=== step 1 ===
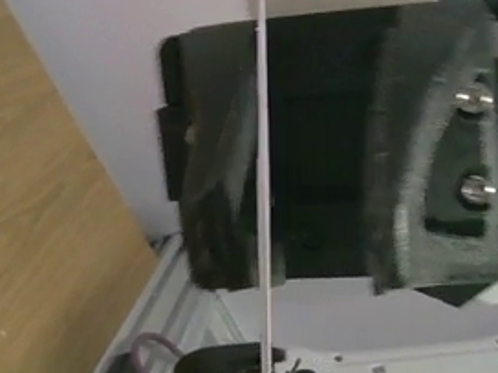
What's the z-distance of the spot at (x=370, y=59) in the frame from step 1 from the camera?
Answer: 17.4 cm
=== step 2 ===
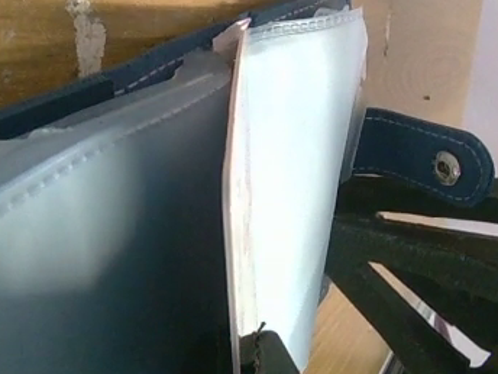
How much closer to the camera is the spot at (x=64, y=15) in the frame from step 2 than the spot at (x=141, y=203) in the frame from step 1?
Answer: 68.7 cm
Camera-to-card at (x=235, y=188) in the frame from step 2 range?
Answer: 8.3 cm
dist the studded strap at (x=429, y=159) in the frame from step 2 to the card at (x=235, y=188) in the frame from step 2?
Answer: 9.9 cm
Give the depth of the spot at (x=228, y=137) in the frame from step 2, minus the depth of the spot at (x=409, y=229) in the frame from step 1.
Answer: -2.9 cm
